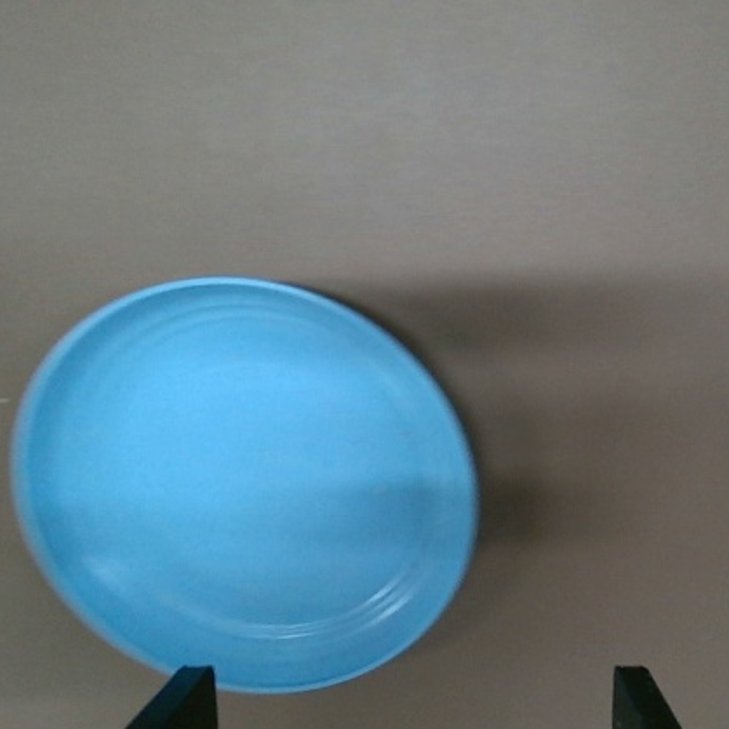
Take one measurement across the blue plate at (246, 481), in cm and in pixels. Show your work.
True size ≈ 20.2 cm
Edges: (17, 422), (472, 545)
Apparent size = √((472 − 17)² + (545 − 422)²) = 471 px
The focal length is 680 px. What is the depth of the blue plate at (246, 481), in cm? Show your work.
Distance = focal length × true size / apparent size = 680 × 20.2 / 471 = 29.2 cm
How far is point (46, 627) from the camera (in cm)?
34.6
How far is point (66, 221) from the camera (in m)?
0.28
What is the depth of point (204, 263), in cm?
28.8
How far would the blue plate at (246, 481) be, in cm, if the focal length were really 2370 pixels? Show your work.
Distance = focal length × true size / apparent size = 2370 × 20.2 / 471 = 101.6 cm
